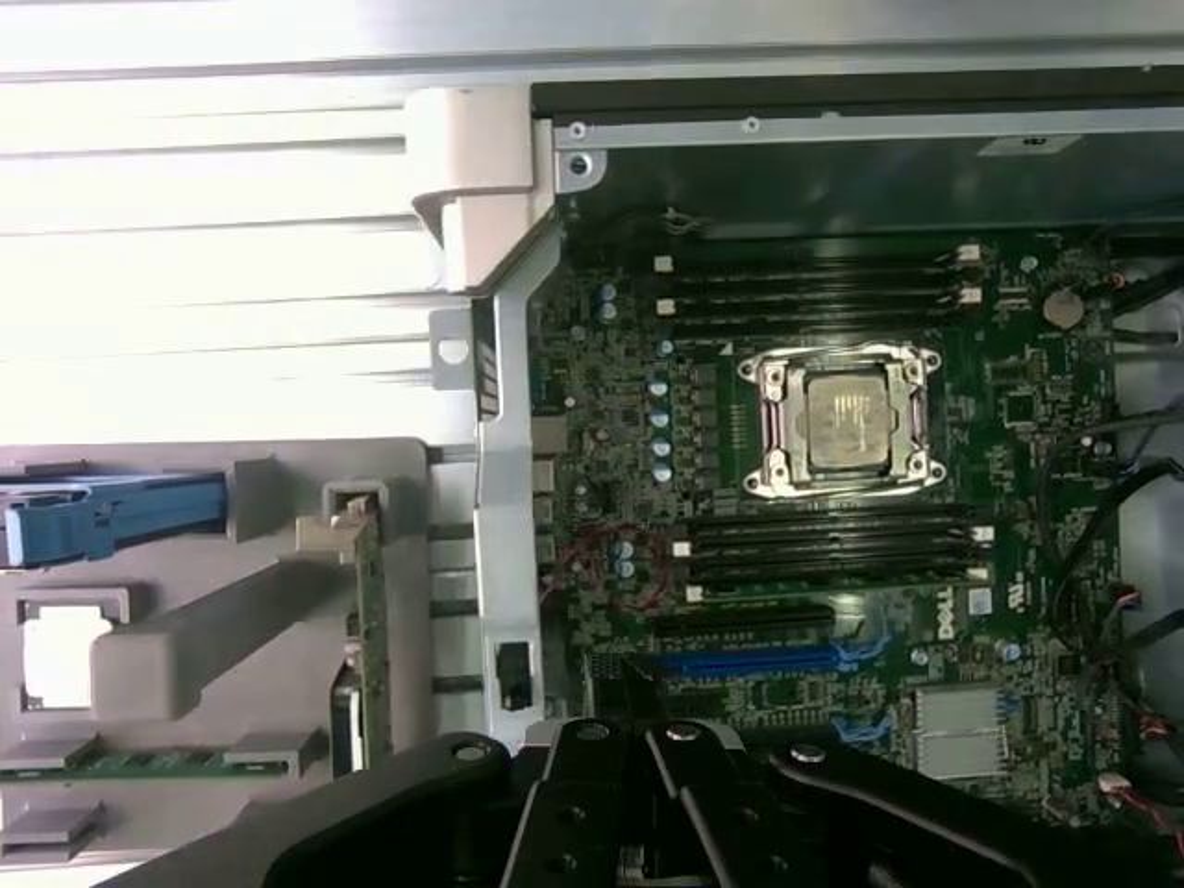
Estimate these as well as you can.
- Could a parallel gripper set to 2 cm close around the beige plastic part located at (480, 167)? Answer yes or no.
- no
